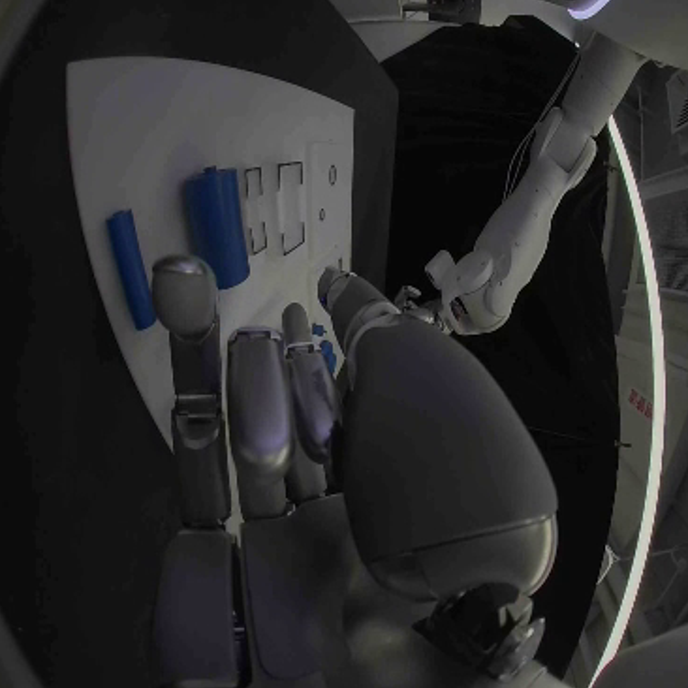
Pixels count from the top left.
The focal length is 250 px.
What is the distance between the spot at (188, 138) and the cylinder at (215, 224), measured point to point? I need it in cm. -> Roughly 5.5 cm.
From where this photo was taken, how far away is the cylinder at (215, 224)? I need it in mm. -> The camera is 146 mm from the cylinder at (215, 224).
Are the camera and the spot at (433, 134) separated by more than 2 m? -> no
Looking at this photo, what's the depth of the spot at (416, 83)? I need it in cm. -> It's roughly 88.1 cm from the lens.
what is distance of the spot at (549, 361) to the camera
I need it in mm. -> Maybe 840 mm.
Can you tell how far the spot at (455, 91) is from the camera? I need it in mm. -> It's 832 mm away.
